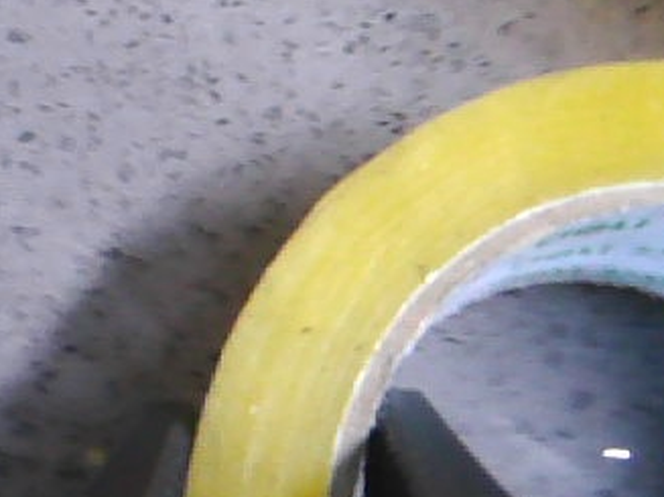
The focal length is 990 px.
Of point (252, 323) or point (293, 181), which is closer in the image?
point (252, 323)

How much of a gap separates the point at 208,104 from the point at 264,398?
8.3 cm

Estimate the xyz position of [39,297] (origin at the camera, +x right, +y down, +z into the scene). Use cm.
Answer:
(-4.8, 0.8, 16.2)

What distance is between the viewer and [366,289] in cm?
10.0

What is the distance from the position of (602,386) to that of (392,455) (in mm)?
74

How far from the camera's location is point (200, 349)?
16.0cm

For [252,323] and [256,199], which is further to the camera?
[256,199]

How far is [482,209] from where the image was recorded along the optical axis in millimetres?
101

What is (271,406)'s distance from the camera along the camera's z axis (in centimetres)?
9.8

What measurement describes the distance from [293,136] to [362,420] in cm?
7.9

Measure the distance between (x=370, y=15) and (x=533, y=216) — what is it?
0.268 feet

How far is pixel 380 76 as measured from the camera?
0.171 m

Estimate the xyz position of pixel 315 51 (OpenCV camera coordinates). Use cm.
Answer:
(-0.3, -3.4, 17.1)

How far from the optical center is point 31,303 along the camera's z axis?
162 millimetres

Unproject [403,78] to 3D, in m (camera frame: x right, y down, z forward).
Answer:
(0.012, -0.029, 0.171)

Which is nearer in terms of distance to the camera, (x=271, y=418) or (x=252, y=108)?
(x=271, y=418)

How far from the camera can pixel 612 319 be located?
0.161 metres

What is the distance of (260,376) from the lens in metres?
0.098

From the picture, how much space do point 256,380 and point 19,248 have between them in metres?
0.080

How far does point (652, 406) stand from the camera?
15.9 centimetres

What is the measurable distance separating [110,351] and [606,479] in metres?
0.080
